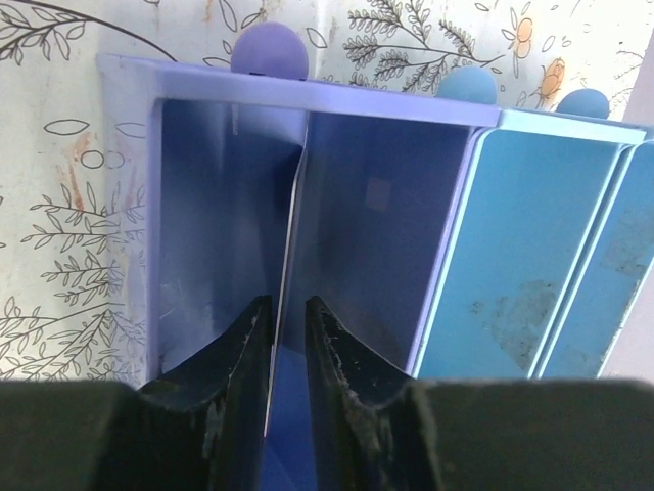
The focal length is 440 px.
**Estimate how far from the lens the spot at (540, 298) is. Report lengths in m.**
0.191 m

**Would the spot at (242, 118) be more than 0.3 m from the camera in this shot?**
No

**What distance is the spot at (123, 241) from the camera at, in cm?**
12.4 cm

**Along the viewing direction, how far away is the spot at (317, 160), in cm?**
16.2 cm

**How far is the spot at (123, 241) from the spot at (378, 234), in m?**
0.077 m

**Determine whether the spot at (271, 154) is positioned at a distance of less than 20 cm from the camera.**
Yes

